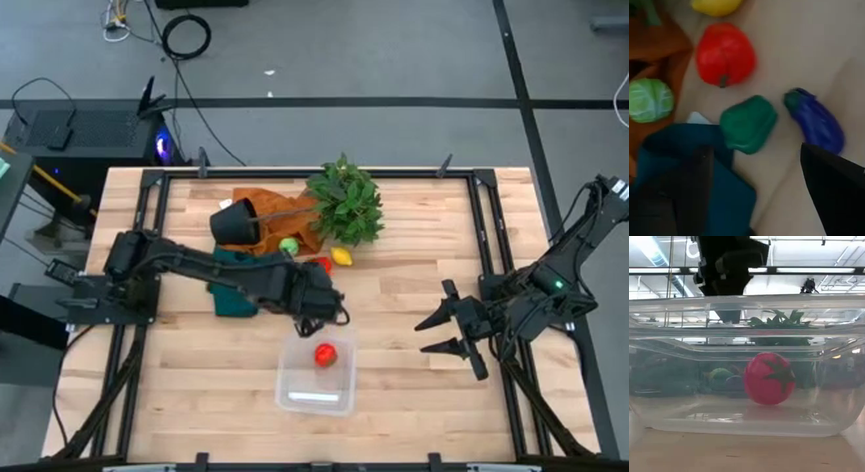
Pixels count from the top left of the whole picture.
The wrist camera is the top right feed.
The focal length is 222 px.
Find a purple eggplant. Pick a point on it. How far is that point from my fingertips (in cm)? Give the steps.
Where the fingertips would meet: pixel (758, 154), depth ≈ 11.0 cm
Purple eggplant: pixel (815, 119), depth ≈ 18.7 cm
Ahead = object depth - fingertip depth = 18.7 - 11.0 = 7.7 cm
Right of the fingertips ≈ 5.5 cm
Down from the fingertips ≈ -1.6 cm
Straight-line distance = √(ahead² + right² + down²) = √(7.7² + 5.5² + (-1.6)²) = 9.6 cm
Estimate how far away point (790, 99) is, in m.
0.201
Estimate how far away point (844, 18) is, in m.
0.202
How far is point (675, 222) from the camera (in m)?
0.060
